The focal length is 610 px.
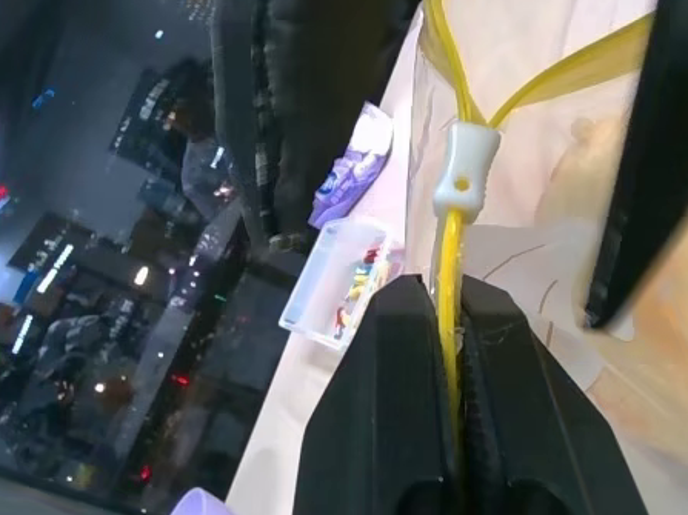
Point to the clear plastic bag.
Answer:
(682, 380)

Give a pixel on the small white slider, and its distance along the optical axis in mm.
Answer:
[464, 172], 81 mm

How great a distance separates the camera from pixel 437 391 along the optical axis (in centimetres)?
6.6

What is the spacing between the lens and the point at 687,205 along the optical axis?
2.87 inches

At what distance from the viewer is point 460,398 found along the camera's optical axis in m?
0.071

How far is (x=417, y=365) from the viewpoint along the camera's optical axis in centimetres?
6.9

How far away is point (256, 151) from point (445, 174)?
25mm

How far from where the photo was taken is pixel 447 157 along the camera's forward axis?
0.081 meters

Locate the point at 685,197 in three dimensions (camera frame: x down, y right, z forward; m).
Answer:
(-0.007, 0.041, 0.072)

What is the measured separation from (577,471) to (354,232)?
491mm

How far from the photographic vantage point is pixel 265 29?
0.072 metres

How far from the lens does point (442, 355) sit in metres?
0.071

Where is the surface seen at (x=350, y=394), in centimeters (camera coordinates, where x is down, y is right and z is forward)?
(1.5, 0.1, 6.8)

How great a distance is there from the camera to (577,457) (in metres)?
0.060

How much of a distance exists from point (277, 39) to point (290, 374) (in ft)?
1.634
